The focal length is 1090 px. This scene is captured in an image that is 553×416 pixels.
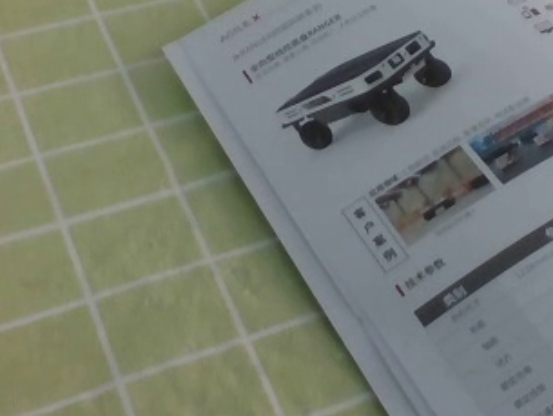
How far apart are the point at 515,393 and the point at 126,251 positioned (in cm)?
16.3

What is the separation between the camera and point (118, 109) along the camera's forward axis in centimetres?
49.4

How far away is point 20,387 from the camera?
0.404 m

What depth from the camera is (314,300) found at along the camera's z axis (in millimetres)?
430

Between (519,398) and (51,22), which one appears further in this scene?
(51,22)

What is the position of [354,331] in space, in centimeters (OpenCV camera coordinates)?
(3.0, 4.7, 41.7)

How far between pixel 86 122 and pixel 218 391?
149mm

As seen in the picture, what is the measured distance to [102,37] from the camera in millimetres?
525

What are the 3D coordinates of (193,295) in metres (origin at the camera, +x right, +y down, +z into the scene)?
(-0.032, 0.034, 0.431)

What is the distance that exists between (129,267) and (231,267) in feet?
0.130

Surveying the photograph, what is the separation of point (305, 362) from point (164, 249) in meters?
0.077

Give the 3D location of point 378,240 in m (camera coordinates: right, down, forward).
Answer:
(0.040, 0.013, 0.432)

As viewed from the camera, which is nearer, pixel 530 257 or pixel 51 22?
pixel 530 257

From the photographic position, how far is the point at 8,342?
416 mm

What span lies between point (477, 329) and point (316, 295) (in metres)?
0.065

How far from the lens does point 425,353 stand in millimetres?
409

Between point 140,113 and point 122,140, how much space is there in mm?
18

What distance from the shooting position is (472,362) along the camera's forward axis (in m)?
0.403

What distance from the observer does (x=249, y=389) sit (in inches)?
15.90

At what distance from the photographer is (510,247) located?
16.32 inches
